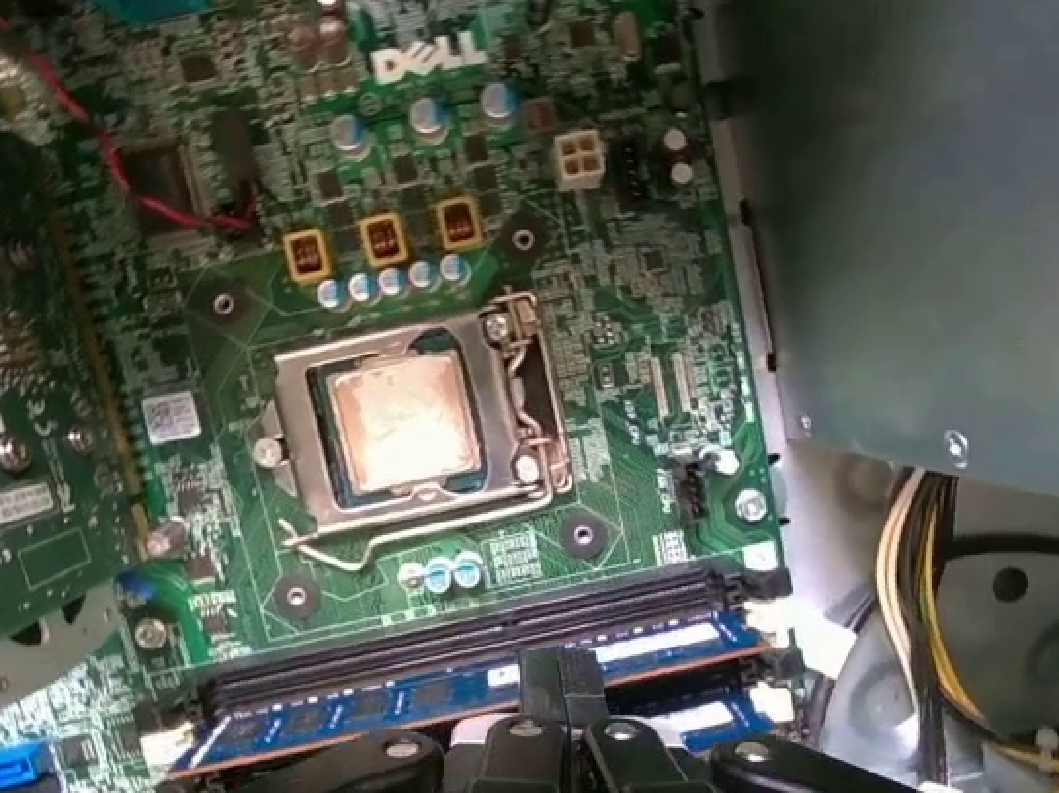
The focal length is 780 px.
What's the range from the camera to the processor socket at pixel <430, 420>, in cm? 18.9 cm
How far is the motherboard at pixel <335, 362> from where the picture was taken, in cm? 18.8 cm
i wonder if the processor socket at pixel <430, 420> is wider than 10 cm No
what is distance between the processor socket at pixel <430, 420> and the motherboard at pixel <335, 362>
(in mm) 27 mm
